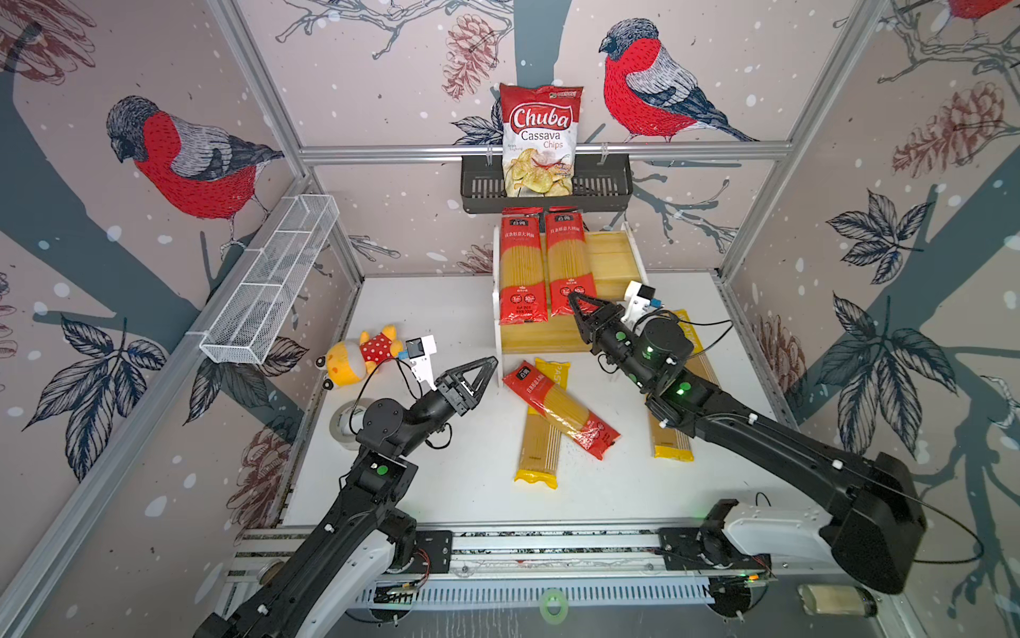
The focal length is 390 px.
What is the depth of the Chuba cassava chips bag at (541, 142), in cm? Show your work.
Actual span ~ 24.1 cm
Endpoints: (541, 85), (541, 198)
Apparent span = 198 - 85 = 113 px
Depth = focal length * actual span / apparent span = 390 * 24.1 / 113 = 83.2 cm
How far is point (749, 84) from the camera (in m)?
0.852
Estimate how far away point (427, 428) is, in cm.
61.1
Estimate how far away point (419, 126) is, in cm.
91.7
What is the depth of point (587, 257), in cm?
81.2
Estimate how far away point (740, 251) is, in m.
1.199
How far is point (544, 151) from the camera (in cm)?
87.8
